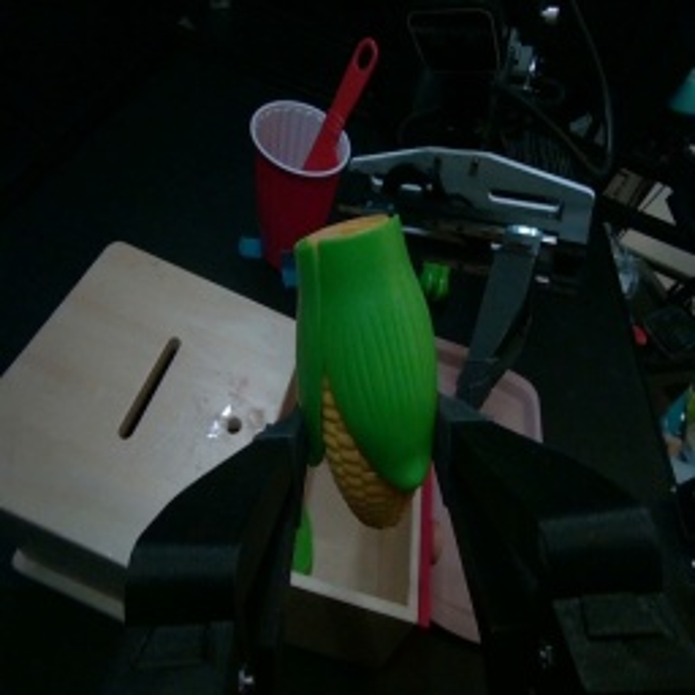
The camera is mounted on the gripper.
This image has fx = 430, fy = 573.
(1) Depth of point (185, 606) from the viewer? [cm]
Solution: The camera is 6.9 cm from point (185, 606).
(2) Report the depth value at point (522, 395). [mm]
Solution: 438 mm, roughly.
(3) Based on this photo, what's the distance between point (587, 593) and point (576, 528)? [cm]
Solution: The distance is about 0.8 cm.
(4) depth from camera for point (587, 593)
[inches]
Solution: 2.8 in, roughly.
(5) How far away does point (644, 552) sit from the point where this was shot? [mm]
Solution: Estimated at 72 mm.
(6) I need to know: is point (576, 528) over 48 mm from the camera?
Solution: Yes
